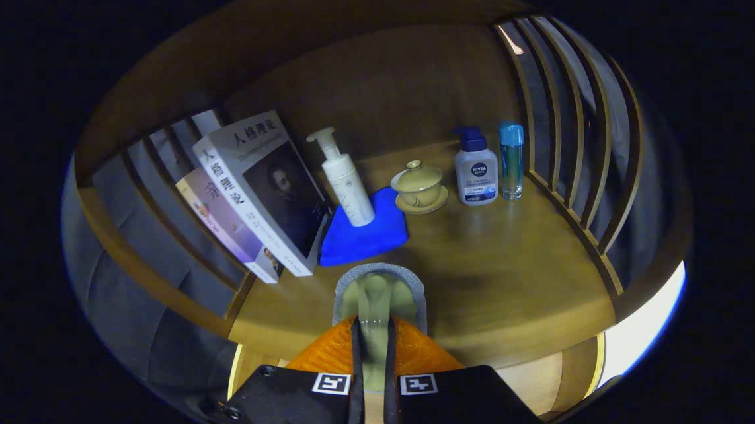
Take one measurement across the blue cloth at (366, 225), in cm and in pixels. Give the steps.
Real span ≈ 12.6 cm
Endpoints: (324, 239), (403, 214)
Apparent span = √((403 − 324)² + (239 − 214)²) = 83 px
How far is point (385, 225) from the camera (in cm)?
30.6
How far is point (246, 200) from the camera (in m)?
0.210
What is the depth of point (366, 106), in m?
0.289
